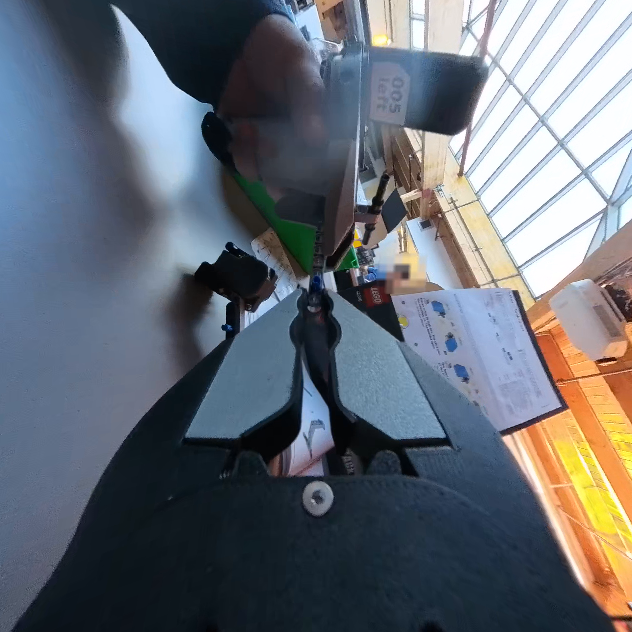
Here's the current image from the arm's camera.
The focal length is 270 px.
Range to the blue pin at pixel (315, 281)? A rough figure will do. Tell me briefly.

139 mm or so.

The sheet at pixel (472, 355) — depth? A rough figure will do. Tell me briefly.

Close to 523 mm.

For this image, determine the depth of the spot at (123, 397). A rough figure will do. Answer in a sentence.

Its depth is about 128 mm.

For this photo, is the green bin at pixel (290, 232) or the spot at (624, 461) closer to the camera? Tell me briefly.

Looks like the green bin at pixel (290, 232).

